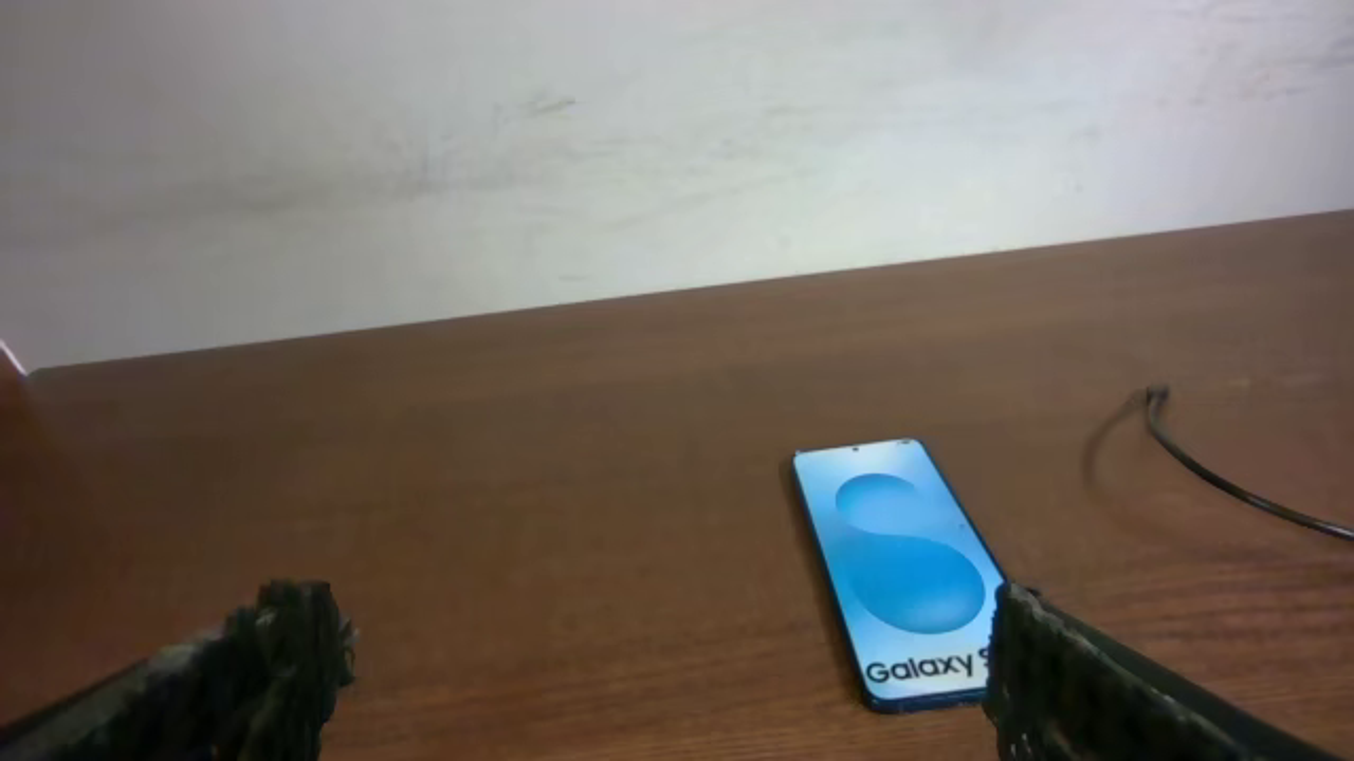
I'm curious how wide the phone is. Answer in inches. Answer in a sentence. Answer: For the phone, the width is 2.9 inches.
Estimate the camera's range to the phone. Answer in inches. Answer in a sentence. Answer: The phone has a depth from the camera of 12.2 inches.
